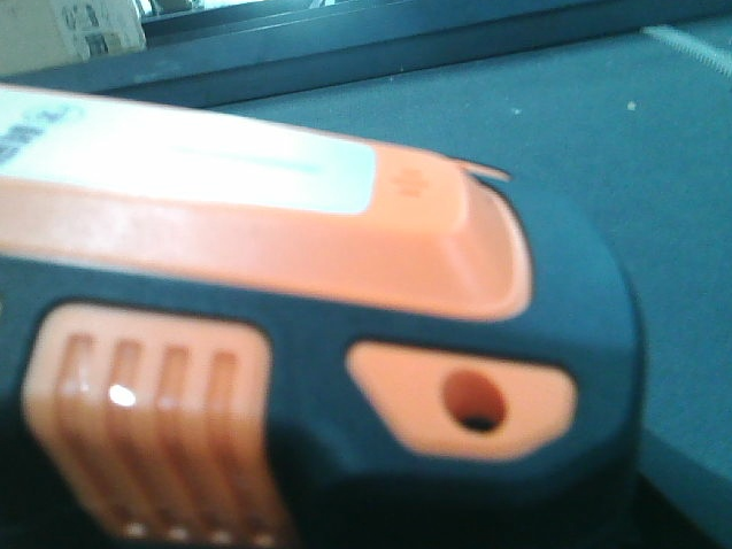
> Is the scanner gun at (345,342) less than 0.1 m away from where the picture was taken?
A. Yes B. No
A. Yes
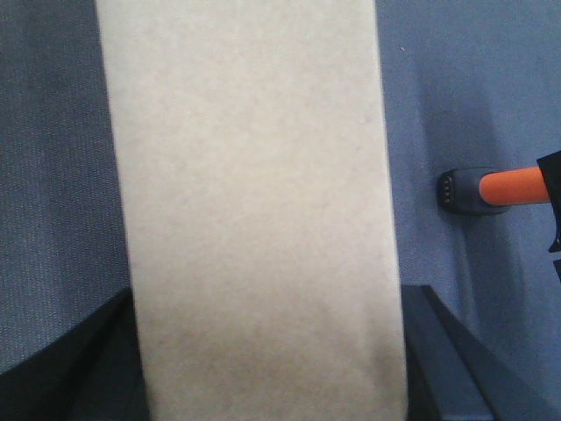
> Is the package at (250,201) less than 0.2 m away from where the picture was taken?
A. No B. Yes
B. Yes
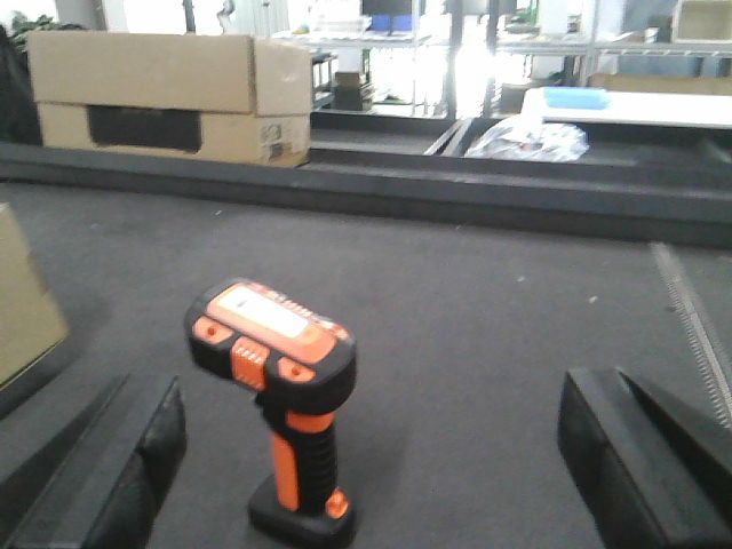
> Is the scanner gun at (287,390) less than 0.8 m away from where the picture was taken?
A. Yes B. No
A. Yes
